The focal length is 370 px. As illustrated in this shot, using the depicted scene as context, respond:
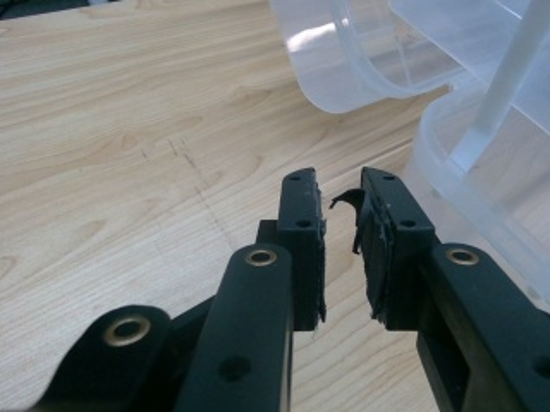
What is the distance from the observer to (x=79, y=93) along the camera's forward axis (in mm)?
312

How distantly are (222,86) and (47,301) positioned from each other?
8.16 inches

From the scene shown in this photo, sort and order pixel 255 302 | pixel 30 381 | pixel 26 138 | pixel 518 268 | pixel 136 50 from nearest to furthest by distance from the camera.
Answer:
pixel 255 302, pixel 518 268, pixel 30 381, pixel 26 138, pixel 136 50

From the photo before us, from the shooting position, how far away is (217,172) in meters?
0.276

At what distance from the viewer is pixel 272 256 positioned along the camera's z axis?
3.03 inches

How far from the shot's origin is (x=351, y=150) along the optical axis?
0.297m

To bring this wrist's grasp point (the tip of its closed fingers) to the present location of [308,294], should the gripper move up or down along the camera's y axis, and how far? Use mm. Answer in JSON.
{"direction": "down", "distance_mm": 25}

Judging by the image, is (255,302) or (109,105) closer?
(255,302)

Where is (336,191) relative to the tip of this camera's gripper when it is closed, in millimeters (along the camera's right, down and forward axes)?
(30, -6, 167)

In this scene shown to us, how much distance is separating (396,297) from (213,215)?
18.7 centimetres

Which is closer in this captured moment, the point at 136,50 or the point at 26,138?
the point at 26,138

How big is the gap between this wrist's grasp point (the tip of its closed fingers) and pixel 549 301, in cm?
10.4

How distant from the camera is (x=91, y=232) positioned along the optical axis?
0.244 metres

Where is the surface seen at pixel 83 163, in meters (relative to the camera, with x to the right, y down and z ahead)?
(-0.132, -0.029, 0.273)

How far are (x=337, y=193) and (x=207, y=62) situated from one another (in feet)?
0.581

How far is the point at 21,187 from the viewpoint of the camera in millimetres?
259

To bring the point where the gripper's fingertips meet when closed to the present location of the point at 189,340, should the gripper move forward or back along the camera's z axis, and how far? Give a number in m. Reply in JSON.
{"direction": "back", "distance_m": 0.038}

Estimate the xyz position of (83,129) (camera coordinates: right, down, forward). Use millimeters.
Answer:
(-141, -57, 291)

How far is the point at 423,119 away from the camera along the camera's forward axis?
0.175 metres

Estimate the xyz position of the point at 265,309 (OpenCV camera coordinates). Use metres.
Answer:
(-0.001, 0.017, 0.062)

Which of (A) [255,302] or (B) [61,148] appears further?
(B) [61,148]

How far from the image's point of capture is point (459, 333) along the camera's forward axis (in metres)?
0.059

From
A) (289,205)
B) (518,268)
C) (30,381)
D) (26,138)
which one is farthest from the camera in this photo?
(26,138)

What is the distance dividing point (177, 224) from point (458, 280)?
0.685ft

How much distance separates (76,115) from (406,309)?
295 mm

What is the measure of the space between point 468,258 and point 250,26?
1.219 feet

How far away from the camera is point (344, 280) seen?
234mm
